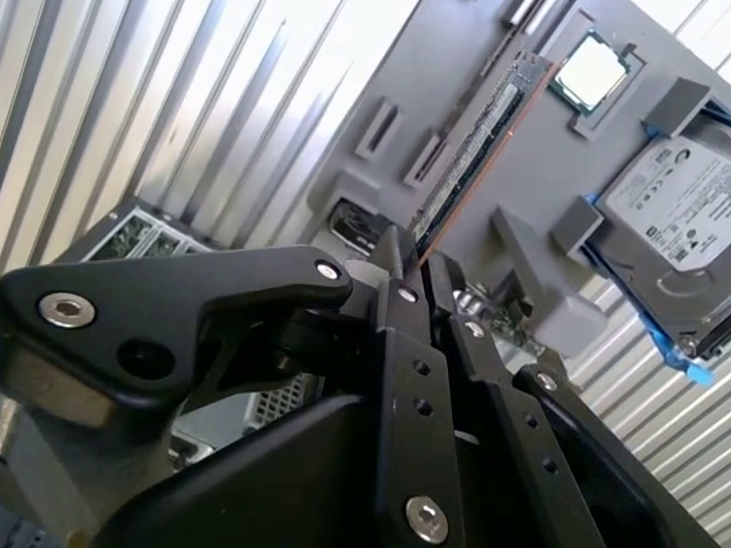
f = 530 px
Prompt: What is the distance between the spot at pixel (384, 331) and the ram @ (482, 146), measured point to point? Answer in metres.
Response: ~0.061 m.

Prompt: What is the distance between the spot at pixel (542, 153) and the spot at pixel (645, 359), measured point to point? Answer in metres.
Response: ~0.216 m.

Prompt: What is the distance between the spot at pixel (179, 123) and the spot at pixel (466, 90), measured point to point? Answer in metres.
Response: ~0.187 m.

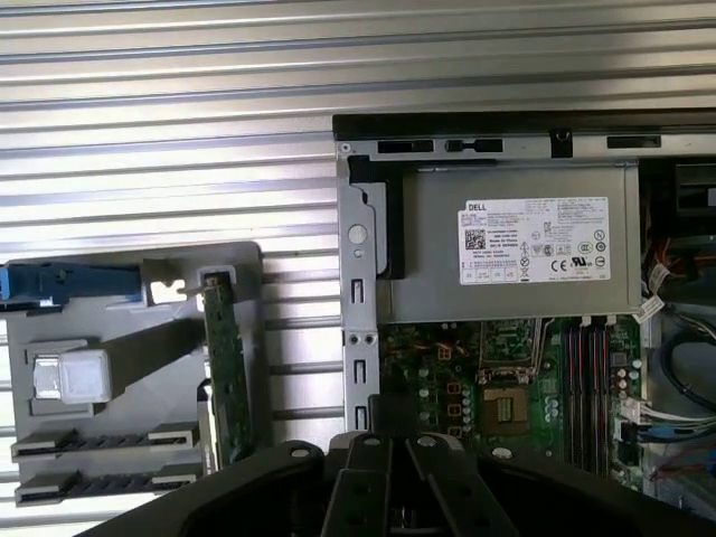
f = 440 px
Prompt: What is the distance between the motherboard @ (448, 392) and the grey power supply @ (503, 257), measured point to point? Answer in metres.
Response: ~0.173 m.

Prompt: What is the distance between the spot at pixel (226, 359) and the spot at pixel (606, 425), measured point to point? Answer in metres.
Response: ~0.313 m.

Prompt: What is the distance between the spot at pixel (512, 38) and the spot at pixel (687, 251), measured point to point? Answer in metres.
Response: ~0.226 m.

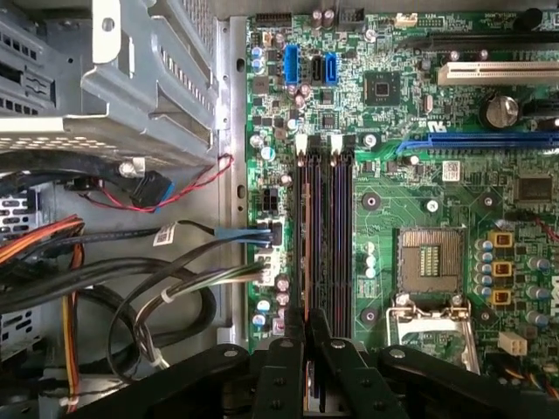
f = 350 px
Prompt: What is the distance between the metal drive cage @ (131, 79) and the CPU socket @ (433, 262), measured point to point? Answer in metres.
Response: ~0.201 m.

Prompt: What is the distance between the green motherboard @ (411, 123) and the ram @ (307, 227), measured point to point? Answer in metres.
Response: ~0.094 m.

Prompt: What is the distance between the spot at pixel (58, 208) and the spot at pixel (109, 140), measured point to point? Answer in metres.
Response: ~0.151 m.

